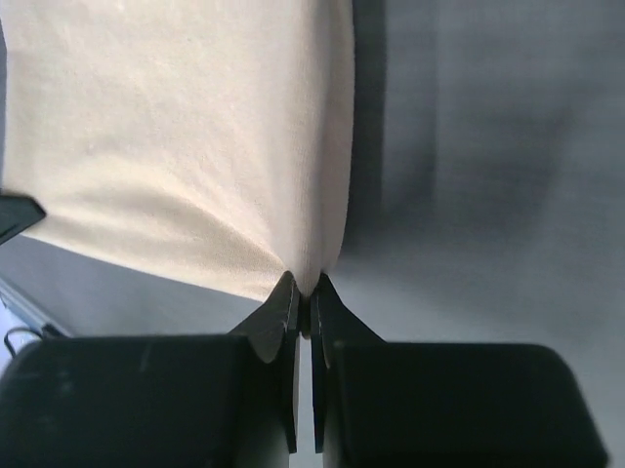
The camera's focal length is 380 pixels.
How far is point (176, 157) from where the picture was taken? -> ~6.6 in
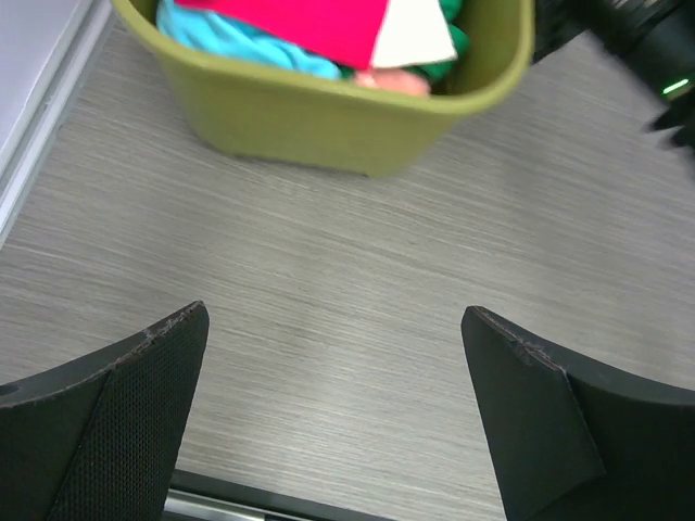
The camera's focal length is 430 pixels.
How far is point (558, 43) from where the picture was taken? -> ~13.7 in
